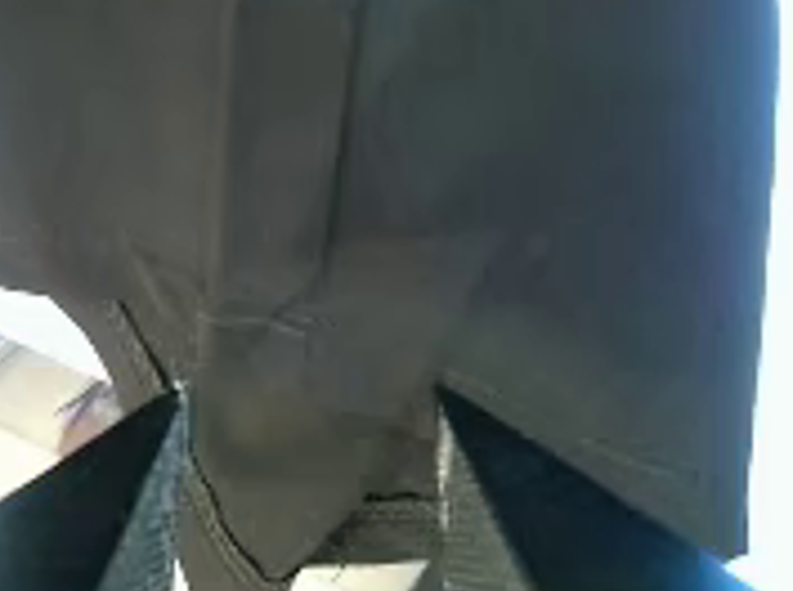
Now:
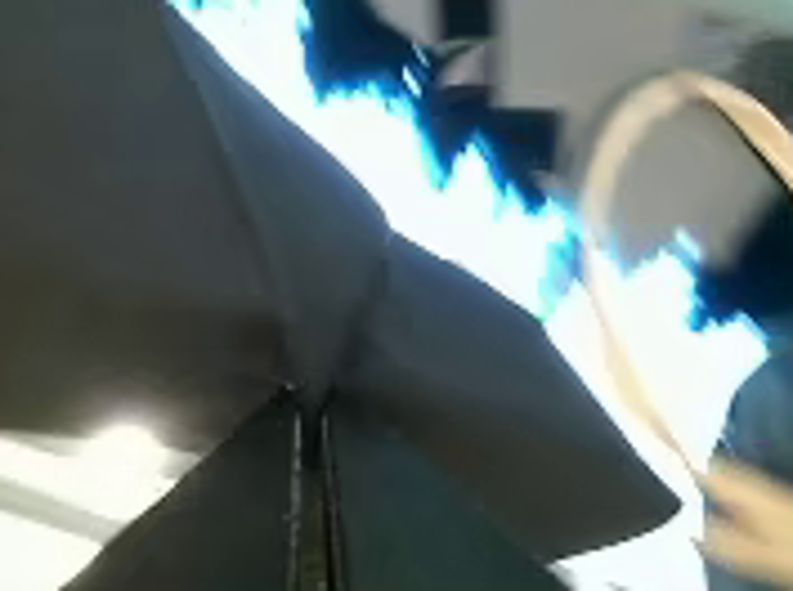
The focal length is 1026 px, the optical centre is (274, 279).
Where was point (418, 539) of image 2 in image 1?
on the gripper
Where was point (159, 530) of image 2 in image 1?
on the gripper
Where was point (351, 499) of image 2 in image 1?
on the gripper
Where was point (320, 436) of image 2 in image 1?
on the gripper
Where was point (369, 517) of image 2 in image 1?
on the gripper
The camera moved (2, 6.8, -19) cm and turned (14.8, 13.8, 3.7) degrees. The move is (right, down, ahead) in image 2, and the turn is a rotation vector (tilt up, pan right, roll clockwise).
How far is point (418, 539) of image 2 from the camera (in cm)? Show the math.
Match in image 1: it moves with the camera, so can't triangulate
Depth ≈ 11.2 cm
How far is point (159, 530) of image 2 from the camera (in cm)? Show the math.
Match in image 1: it moves with the camera, so can't triangulate
Depth ≈ 11.3 cm
